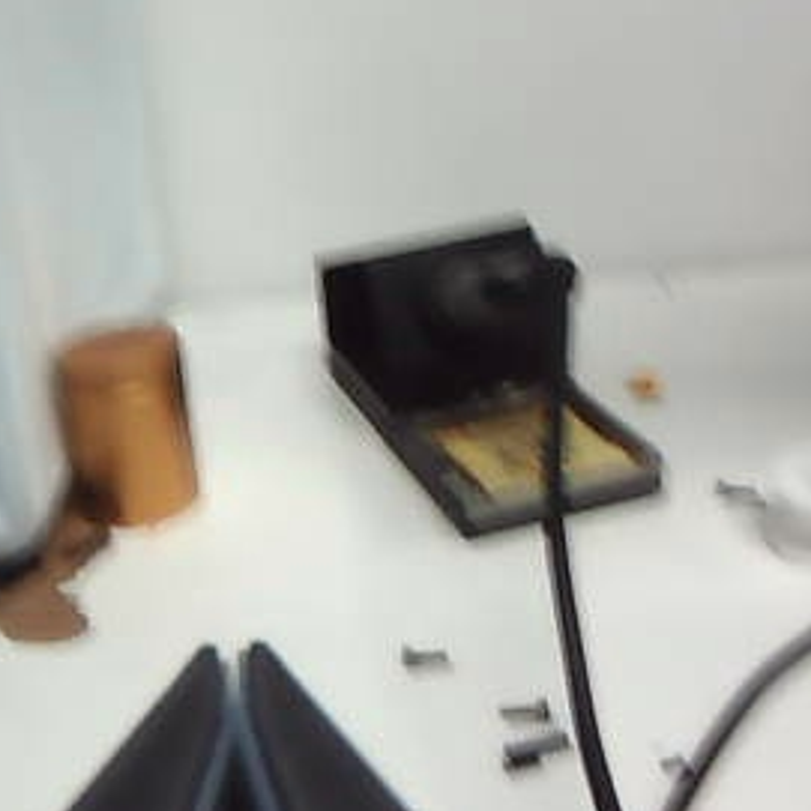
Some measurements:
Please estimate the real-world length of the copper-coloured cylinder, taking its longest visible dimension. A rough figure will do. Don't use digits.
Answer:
three inches
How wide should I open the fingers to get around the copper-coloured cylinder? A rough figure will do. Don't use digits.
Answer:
two inches
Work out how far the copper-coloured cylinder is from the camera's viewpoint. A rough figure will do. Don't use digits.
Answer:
eighteen inches
